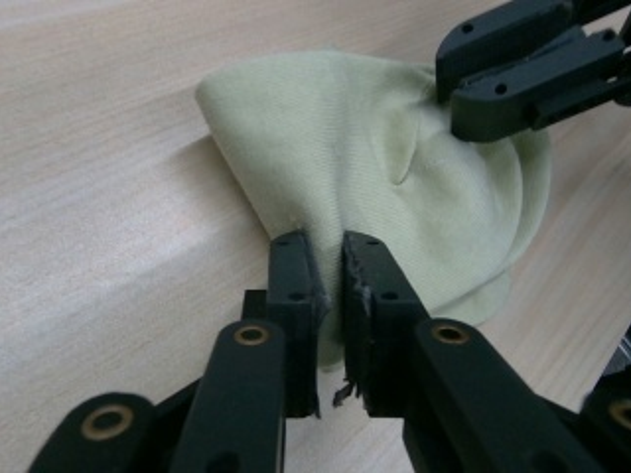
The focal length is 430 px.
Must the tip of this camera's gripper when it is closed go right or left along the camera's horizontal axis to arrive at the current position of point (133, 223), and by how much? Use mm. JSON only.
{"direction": "left", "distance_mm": 50}

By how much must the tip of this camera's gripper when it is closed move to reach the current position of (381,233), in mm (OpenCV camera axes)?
(14, -8, -3)

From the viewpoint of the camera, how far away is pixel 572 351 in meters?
0.160

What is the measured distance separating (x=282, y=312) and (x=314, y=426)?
5.3 centimetres

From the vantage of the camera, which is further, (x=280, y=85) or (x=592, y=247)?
(x=592, y=247)

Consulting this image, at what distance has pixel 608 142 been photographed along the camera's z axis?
0.748 feet

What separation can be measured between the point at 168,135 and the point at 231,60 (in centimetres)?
3.8

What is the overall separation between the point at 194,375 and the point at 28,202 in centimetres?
5.8

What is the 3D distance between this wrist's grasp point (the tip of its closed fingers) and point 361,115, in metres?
0.042

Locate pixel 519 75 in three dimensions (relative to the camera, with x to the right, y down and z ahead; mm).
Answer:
(54, -43, 117)

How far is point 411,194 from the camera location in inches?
4.94

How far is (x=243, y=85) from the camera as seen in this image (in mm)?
95

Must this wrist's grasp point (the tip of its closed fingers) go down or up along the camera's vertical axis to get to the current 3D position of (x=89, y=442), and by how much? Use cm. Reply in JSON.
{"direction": "down", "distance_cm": 1.7}

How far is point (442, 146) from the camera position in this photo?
0.429ft

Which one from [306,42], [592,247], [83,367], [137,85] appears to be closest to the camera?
[83,367]

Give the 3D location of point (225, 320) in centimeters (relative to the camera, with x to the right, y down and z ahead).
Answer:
(-2.3, 2.2, 10.9)

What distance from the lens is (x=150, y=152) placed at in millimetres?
117

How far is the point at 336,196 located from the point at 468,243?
1.90 inches

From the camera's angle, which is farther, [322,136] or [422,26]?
[422,26]

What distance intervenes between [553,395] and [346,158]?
111 millimetres

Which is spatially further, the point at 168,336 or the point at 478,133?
the point at 478,133

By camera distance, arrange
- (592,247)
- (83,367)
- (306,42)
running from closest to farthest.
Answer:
(83,367) < (306,42) < (592,247)

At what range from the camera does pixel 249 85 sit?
9.5cm

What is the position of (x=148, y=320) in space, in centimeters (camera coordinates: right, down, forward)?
(-4.0, 2.0, 10.1)

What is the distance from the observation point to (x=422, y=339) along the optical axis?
62 mm

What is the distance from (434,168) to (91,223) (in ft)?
0.315

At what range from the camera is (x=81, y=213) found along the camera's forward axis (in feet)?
0.336
